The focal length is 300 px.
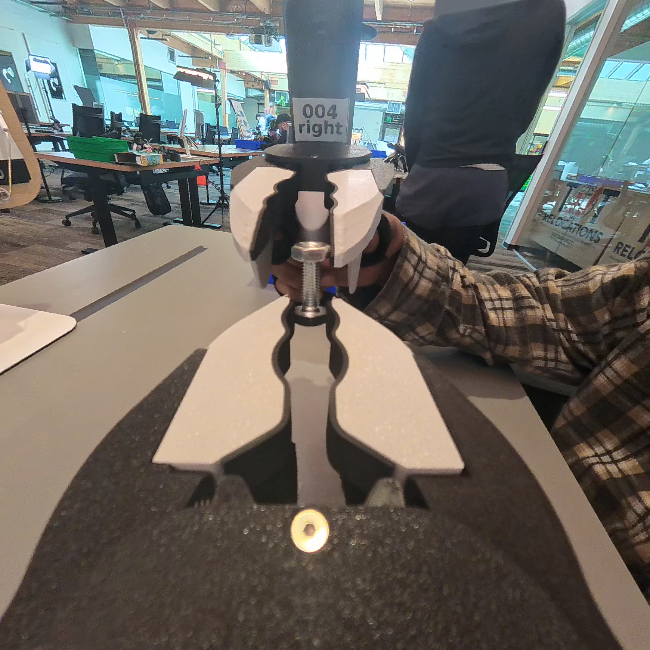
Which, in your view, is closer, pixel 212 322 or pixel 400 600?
pixel 400 600

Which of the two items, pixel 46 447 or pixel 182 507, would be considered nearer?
pixel 182 507

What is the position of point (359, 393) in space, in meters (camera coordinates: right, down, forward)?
(0.009, 0.018, 0.081)

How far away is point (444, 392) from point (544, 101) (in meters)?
5.633

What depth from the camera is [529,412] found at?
0.346 metres

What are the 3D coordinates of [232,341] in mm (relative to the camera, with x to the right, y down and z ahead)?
(-31, 6, 97)

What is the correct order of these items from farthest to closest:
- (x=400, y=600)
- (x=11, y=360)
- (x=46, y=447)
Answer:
1. (x=11, y=360)
2. (x=46, y=447)
3. (x=400, y=600)

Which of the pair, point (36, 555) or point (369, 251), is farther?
point (369, 251)

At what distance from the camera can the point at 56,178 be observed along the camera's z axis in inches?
165.57

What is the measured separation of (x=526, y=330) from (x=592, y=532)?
7.28 inches

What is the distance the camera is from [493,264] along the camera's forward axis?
331.9 centimetres

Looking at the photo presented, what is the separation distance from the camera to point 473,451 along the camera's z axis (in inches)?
2.69

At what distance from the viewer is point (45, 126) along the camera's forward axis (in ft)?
12.318

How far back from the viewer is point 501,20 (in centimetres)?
77.9

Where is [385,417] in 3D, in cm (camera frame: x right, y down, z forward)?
(1.5, 2.3, 7.5)

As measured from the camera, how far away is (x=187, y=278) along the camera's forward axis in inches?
21.23

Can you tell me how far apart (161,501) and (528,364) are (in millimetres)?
405

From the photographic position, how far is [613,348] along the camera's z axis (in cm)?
33.2

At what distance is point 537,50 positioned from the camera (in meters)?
0.820

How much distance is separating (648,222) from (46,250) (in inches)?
184.27

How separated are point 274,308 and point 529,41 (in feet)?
3.746

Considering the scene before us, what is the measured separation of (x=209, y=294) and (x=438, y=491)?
0.493 m

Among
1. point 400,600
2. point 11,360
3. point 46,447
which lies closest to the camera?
point 400,600
